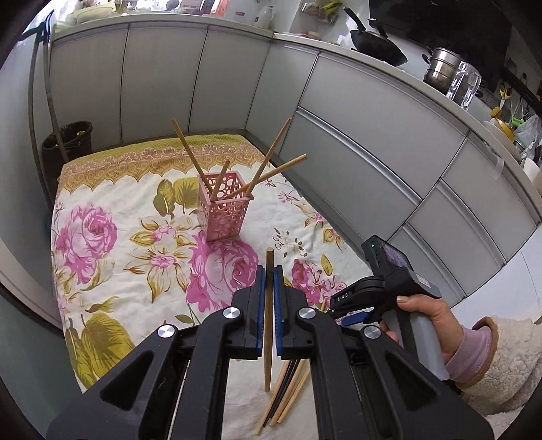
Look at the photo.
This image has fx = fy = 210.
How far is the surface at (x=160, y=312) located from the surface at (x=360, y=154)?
about 85.2 cm
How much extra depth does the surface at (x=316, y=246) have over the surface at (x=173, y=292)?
about 15.8 cm
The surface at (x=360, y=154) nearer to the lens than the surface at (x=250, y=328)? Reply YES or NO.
NO
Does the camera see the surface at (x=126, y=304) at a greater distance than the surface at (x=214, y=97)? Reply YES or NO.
NO
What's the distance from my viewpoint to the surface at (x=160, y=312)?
about 25.5 cm
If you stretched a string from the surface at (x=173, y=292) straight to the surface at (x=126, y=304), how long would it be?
about 8.2 cm
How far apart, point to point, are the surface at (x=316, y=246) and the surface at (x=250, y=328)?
about 38.7 cm
